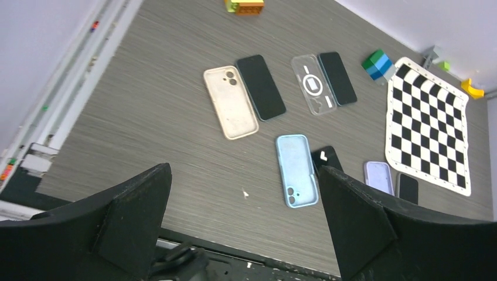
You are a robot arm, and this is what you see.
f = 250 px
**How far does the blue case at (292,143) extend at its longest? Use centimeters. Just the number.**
15.4

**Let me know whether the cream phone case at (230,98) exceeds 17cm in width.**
no

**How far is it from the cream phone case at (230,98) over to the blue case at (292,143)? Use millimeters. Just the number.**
166

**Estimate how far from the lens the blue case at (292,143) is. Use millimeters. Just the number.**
553

